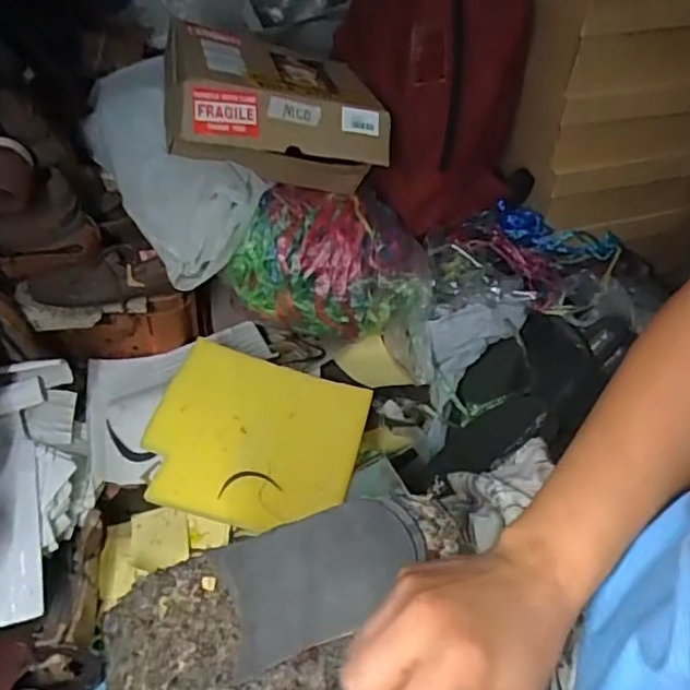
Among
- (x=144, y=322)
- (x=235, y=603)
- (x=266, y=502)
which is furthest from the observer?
(x=144, y=322)

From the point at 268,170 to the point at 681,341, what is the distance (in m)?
0.586

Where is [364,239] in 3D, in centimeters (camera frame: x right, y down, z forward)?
(2.6, -14.5, 85.8)

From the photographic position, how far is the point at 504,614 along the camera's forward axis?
0.297 metres

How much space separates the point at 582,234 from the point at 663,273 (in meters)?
0.240

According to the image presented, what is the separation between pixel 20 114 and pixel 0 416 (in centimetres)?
37.9

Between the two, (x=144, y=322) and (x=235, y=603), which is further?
(x=144, y=322)

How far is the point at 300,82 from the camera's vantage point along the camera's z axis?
0.777 m

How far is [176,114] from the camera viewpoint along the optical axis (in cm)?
72.6

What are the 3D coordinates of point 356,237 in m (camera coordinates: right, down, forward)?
(0.016, -0.146, 0.851)

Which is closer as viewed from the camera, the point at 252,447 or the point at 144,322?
the point at 252,447

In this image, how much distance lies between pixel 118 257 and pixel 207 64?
0.302 meters

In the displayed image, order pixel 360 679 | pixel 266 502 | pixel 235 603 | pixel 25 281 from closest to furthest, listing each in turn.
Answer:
1. pixel 360 679
2. pixel 235 603
3. pixel 266 502
4. pixel 25 281

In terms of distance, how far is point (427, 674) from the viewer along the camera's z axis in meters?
0.284

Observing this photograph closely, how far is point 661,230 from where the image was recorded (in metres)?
1.026

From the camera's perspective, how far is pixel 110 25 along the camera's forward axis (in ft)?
3.309

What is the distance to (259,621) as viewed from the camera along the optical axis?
0.397 metres

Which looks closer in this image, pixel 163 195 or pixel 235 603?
pixel 235 603

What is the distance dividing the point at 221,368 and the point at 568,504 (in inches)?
23.41

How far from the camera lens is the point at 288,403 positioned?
85.7 cm

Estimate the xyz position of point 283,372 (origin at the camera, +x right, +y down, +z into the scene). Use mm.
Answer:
(-86, 39, 875)

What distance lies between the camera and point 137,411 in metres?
0.929

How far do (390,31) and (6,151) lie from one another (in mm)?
479
